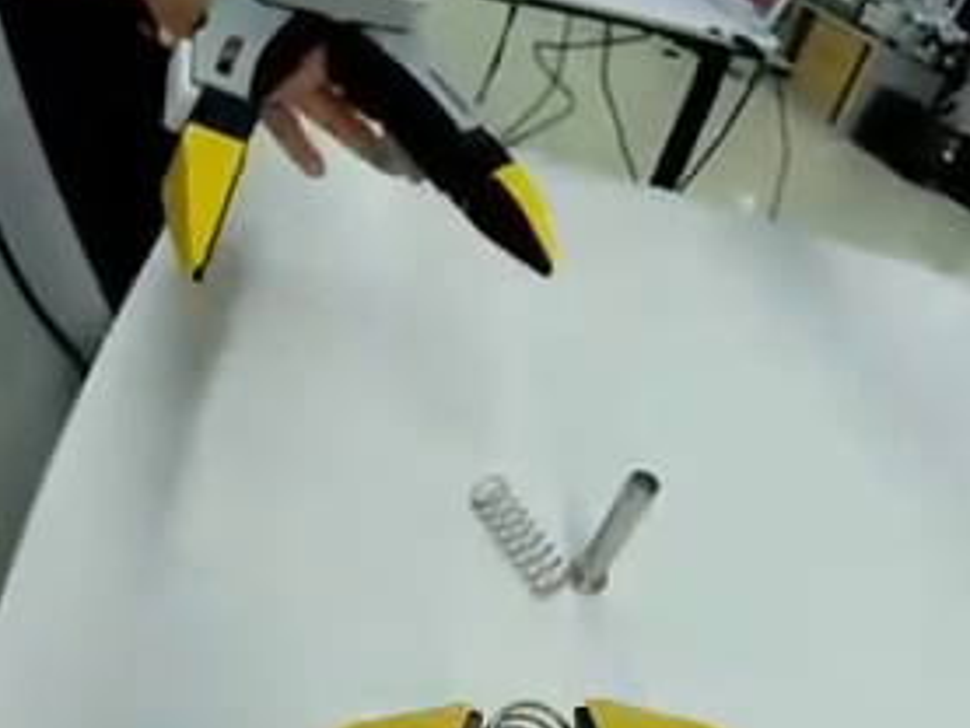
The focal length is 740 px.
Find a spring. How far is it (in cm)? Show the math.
Position in the image: (516, 530)
Opposite edges: (480, 481), (557, 586)
Apparent size = sqrt((557 - 480)**2 + (586 - 481)**2) = 130 px
Real size ~ 5.3 cm
Distance = focal length * real size / apparent size = 740 * 5.3 / 130 = 30.2 cm
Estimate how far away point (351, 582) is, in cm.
25.4
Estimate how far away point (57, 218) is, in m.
0.285
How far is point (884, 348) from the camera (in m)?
0.526
